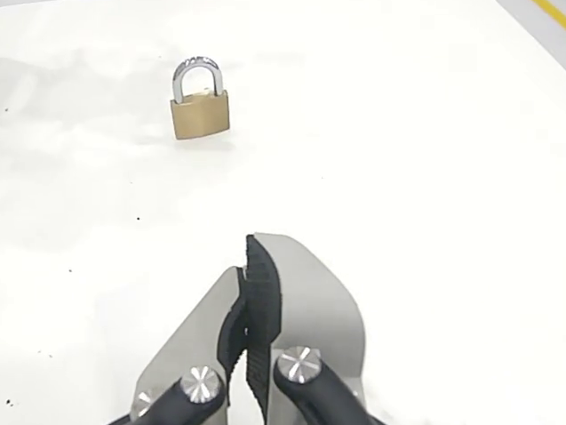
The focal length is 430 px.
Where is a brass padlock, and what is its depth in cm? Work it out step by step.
Location: (199, 114)
Edges: (172, 101), (225, 92)
Size in pixels = √((225 − 172)² + (101 − 92)²) = 54 px
True size ≈ 4.3 cm
Depth = focal length × true size ÷ size in pixels = 430 × 4.3 ÷ 54 = 34.2 cm
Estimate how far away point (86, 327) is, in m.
0.250
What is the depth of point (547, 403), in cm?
21.6
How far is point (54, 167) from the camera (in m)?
0.334
